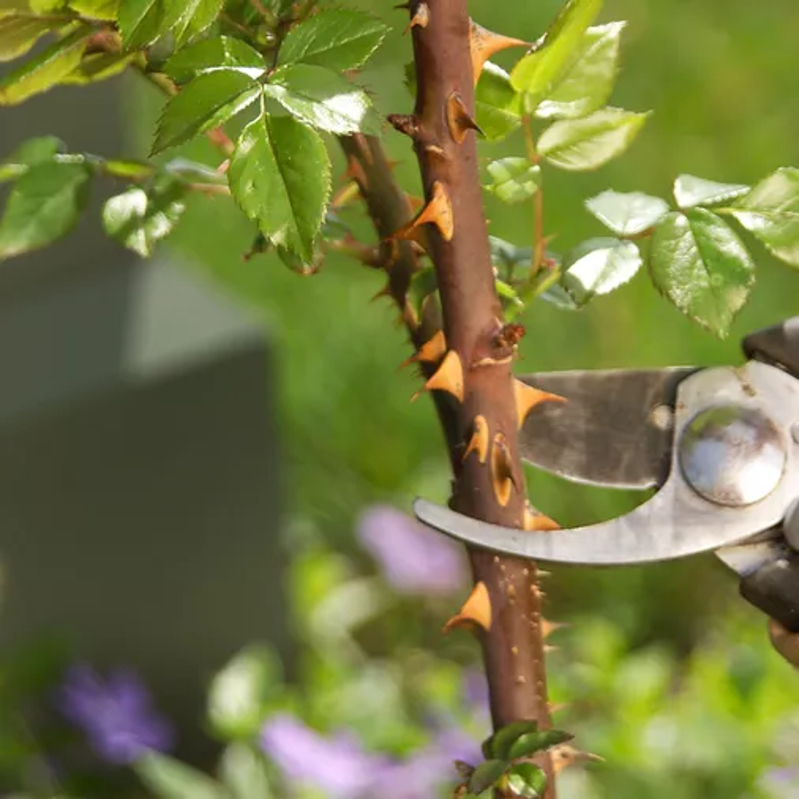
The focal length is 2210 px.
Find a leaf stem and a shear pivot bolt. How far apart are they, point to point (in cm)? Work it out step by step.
Leaf stem: at (536, 199), depth ≈ 41.3 cm
Shear pivot bolt: at (731, 455), depth ≈ 42.5 cm
Offset across the image ≈ 6.1 cm
Depth offset = 42.5 - 41.3 = 1.2 cm
Distance = √(offset across the image² + depth offset²) = √(6.1² + 1.2²) = 6.2 cm
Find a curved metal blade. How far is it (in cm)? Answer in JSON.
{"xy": [676, 498], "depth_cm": 42.7}
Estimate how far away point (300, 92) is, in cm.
35.6
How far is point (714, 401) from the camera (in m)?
0.430
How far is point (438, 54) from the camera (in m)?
0.369
